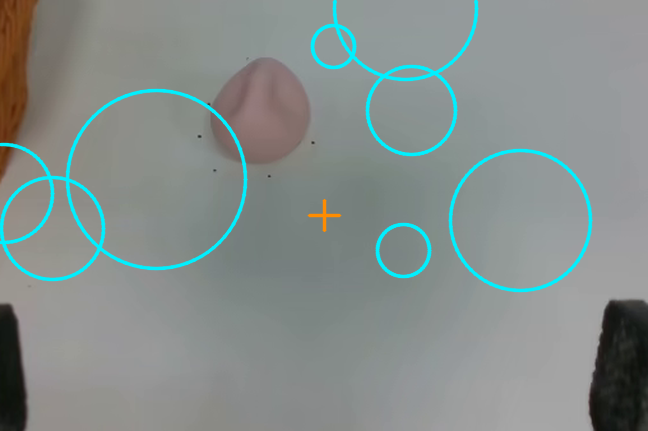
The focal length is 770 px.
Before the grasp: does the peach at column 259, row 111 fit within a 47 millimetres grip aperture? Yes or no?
no
